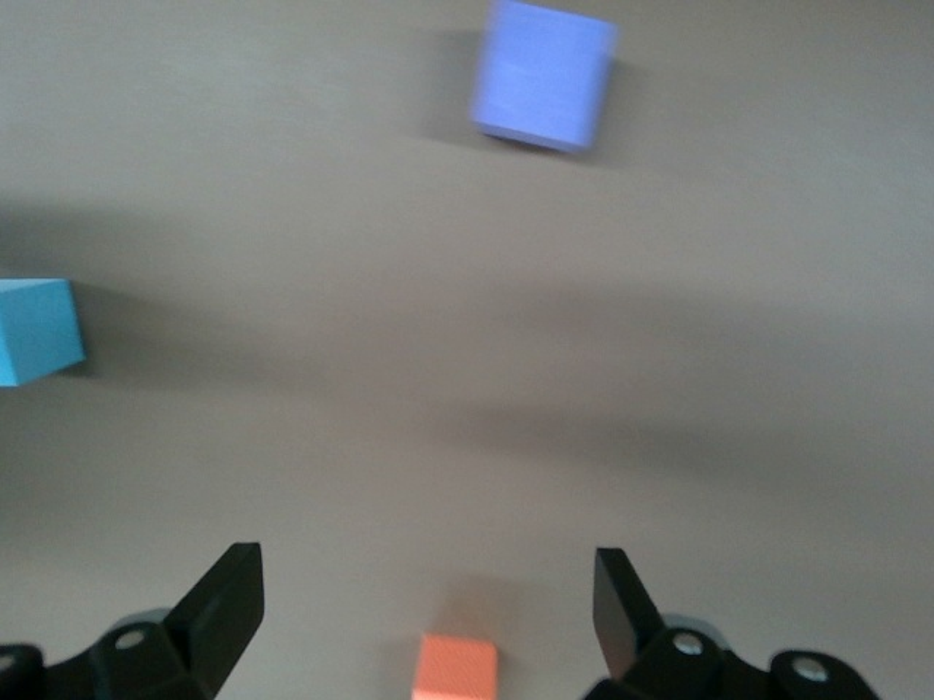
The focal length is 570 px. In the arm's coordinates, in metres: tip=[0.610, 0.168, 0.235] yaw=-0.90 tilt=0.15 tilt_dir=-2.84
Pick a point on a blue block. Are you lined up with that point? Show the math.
Blue block: at (40, 339)
Spot straight below the gripper: (470, 348)
Offset right in the image ≈ -0.286 m
Offset up in the image ≈ 0.018 m
Image right, in the arm's axes = (cos(yaw), sin(yaw)) = (cos(-0.90), sin(-0.90)) = (0.622, -0.783)
Image up, in the arm's axes = (-sin(yaw), cos(yaw)) = (0.783, 0.622)
Move = offset right × image right + offset up × image up = -0.286 × (0.622, -0.783) + 0.018 × (0.783, 0.622) = (-0.164, 0.235) m
New position = tip + move = (0.610, 0.168) + (-0.164, 0.235) = (0.446, 0.403) m
Distance to move = √((-0.164)² + 0.235²) = 0.287 m
Lined up (within 0.02 m)? 0.287 ≥ 0.02, so no
